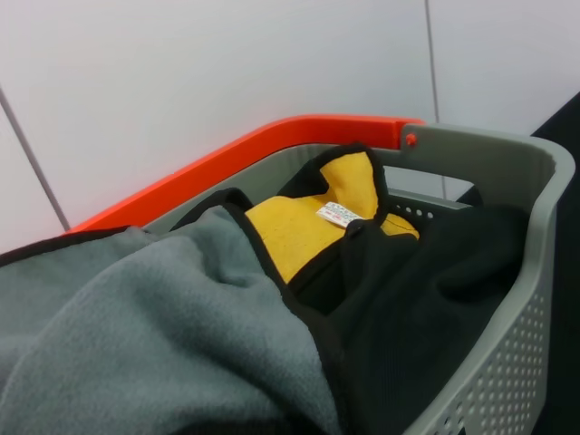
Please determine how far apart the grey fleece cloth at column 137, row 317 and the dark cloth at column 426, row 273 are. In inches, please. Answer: 5.2 inches
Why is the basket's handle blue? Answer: The basket's handle isn't blue; it is orange-red.
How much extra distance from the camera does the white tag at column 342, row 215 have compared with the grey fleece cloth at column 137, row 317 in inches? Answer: 5.8 inches
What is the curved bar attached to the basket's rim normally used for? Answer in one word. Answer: Carrying
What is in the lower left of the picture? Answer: It is a grey fleece cloth with a black edge.
